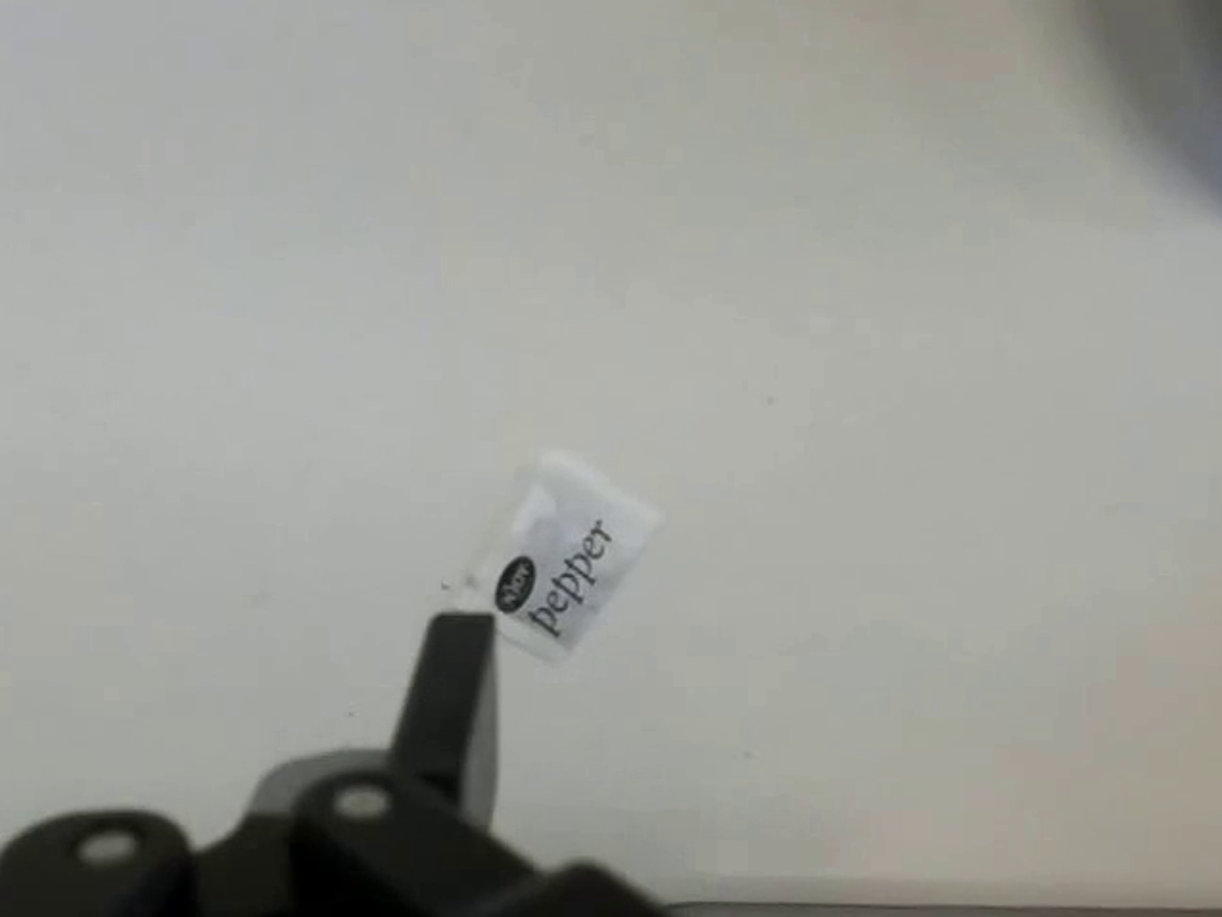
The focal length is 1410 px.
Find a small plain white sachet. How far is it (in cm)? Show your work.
Position in the image: (582, 524)
Endpoints: (511, 640), (606, 478)
Apparent span = √((606 − 511)² + (640 − 478)²) = 188 px
Real span ≈ 3.9 cm
Distance from the camera = focal length × real span / apparent span = 1410 × 3.9 / 188 = 29.2 cm
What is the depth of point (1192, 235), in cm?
28.5
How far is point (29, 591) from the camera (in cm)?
27.6
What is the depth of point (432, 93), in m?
0.258
